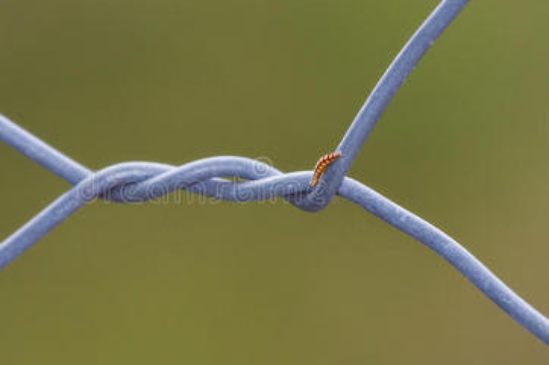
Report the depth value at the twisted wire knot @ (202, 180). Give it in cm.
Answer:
9.8 cm.
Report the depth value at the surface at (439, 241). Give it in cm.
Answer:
10.3 cm.
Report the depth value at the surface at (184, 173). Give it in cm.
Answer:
9.6 cm.
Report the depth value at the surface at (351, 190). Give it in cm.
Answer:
10.1 cm.
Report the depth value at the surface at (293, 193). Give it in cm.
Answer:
9.9 cm.
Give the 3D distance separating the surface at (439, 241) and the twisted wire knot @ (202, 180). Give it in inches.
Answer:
1.0 in.
